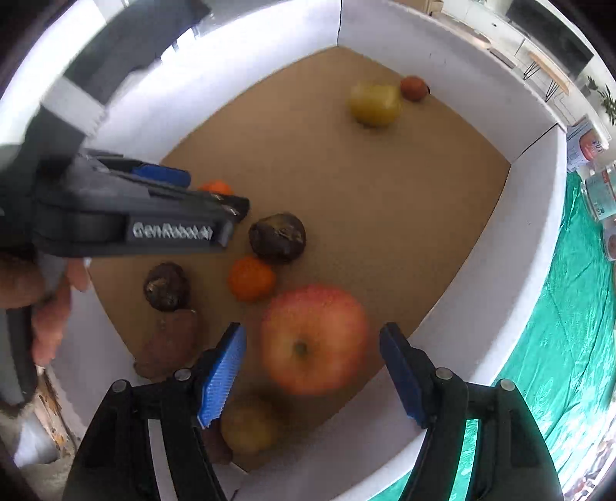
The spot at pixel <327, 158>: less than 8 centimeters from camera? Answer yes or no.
No
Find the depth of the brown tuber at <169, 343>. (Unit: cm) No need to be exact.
The camera's distance to the brown tuber at <169, 343> comes out to 14 centimeters.
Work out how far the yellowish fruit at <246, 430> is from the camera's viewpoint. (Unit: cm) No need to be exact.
Looking through the camera, the yellowish fruit at <246, 430> is about 13 centimeters away.
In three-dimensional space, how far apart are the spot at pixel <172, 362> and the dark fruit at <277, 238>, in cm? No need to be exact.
The distance separating the spot at pixel <172, 362> and the dark fruit at <277, 238> is roughly 12 centimeters.
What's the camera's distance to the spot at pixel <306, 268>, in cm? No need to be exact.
From where the picture was taken, the spot at pixel <306, 268> is about 17 centimeters away.
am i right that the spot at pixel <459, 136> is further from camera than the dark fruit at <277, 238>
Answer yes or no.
Yes
